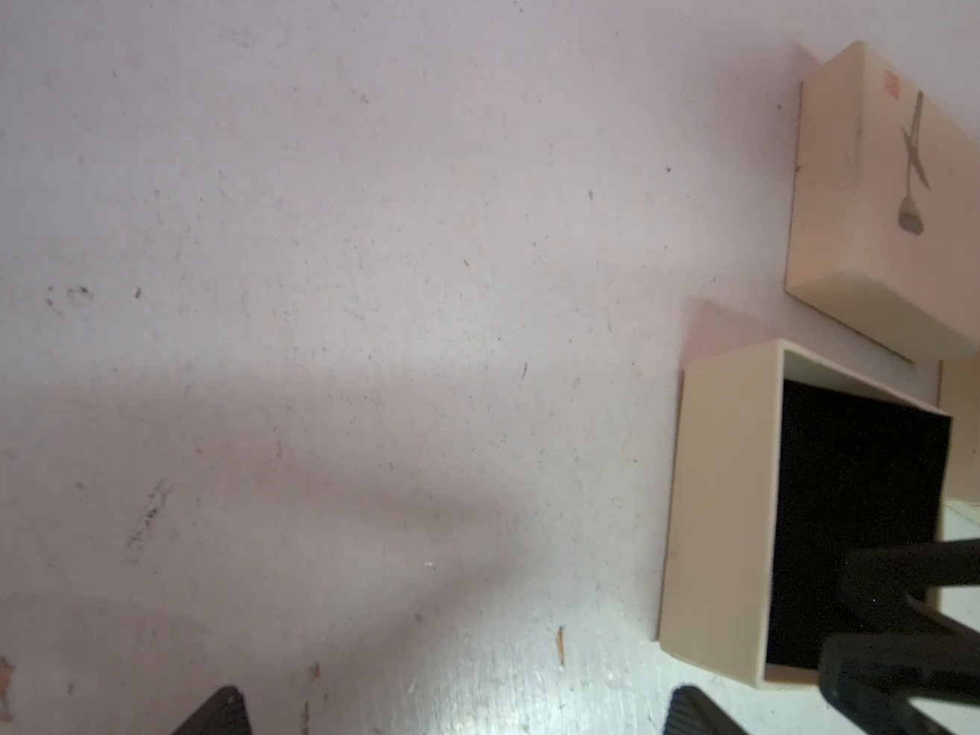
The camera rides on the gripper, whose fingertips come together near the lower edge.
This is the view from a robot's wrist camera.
As far as I can tell, the box at (887, 209) is 7.1 inches from the camera.
For the arm to point straight at the box at (887, 209), its up/down shift in the gripper's own frame is 3.0 inches up.
To line up with the box at (887, 209), the gripper must shift right.
